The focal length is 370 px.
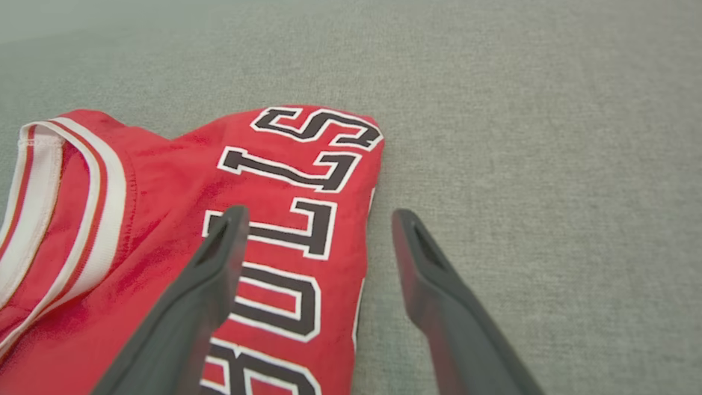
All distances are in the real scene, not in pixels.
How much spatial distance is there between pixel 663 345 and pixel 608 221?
0.06 m

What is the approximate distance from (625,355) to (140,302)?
202 millimetres

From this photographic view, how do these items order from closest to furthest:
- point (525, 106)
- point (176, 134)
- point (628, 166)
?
point (628, 166)
point (525, 106)
point (176, 134)

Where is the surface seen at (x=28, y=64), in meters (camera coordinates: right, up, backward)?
(-0.344, 0.142, -0.357)

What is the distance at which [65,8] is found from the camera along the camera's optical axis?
677 millimetres

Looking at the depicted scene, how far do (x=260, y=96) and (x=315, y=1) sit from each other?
0.14m

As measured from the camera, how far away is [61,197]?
0.620ft

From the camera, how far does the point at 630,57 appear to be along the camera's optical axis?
9.15 inches

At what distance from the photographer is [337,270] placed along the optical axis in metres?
0.15

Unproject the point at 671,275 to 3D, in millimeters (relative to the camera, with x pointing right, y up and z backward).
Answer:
(136, -33, -159)

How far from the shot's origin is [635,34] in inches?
9.67

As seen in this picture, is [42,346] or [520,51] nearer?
[42,346]

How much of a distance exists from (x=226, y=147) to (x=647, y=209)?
0.661ft

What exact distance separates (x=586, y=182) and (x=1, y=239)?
0.30 meters

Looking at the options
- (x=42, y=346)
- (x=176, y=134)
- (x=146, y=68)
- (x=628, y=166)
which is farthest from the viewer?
(x=146, y=68)

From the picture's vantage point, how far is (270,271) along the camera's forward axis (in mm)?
149

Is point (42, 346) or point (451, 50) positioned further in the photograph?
point (451, 50)

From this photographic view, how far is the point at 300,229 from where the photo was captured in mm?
157

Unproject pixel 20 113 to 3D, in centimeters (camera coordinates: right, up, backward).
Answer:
(-29.1, 7.4, -29.5)

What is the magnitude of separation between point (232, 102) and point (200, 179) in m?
0.10

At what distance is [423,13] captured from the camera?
29.5 cm

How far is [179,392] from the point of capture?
0.06 m
